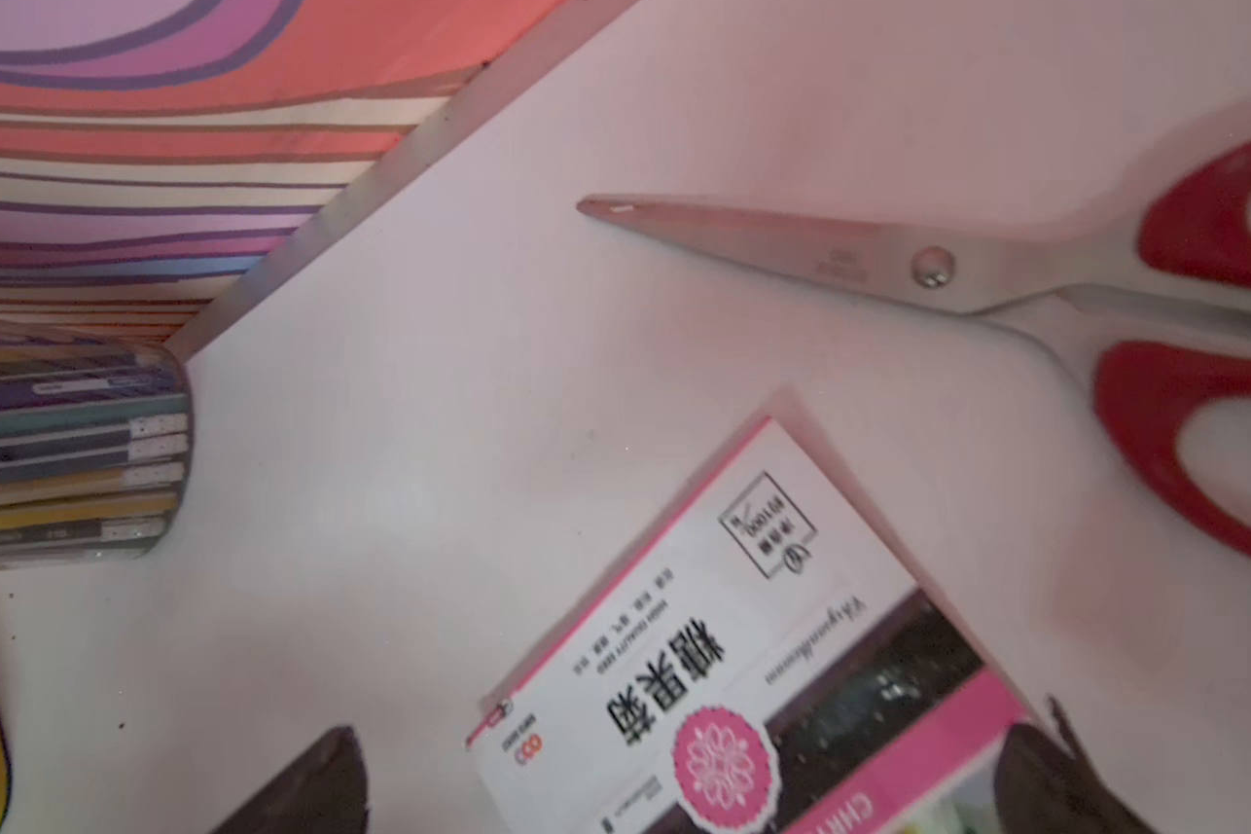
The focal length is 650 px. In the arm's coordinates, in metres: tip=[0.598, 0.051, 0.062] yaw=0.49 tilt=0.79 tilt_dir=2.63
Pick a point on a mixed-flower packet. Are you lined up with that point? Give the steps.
Mixed-flower packet: at (733, 757)
Spot straight below the gripper: (799, 690)
Gap right in the image ≈ -0.016 m
Gap up in the image ≈ -0.014 m
Image right, in the arm's axes = (cos(yaw), sin(yaw)) = (cos(0.49), sin(0.49)) = (0.882, 0.471)
Image up, in the arm's axes = (-sin(yaw), cos(yaw)) = (-0.471, 0.882)
Move = gap right × image right + gap up × image up = -0.016 × (0.882, 0.471) + (-0.014) × (-0.471, 0.882) = (-0.008, -0.020) m
New position = tip + move = (0.598, 0.051) + (-0.008, -0.020) = (0.590, 0.031) m
Length of the move = √((-0.008)² + (-0.020)²) = 0.022 m
Lined up (within 0.02 m)? 0.022 ≥ 0.02, so no
